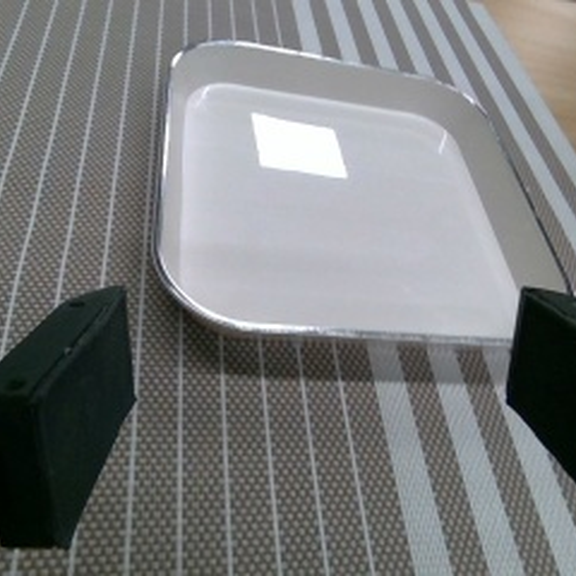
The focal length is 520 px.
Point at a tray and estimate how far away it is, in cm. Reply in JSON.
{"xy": [349, 229], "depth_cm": 21.0}
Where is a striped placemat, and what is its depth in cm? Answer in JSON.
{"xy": [315, 459], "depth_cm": 15.2}
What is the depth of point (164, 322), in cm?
16.7
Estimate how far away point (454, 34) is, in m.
0.34
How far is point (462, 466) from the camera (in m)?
0.16
